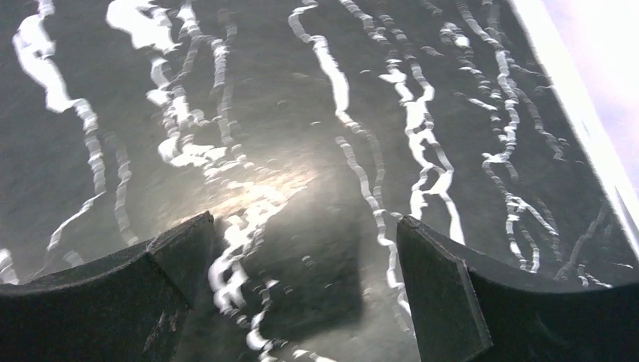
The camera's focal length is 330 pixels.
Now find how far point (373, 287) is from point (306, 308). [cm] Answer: 4 cm
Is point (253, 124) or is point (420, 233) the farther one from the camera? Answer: Point (253, 124)
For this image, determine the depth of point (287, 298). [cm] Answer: 17 cm
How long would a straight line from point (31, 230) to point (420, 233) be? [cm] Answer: 18 cm
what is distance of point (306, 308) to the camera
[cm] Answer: 17 cm
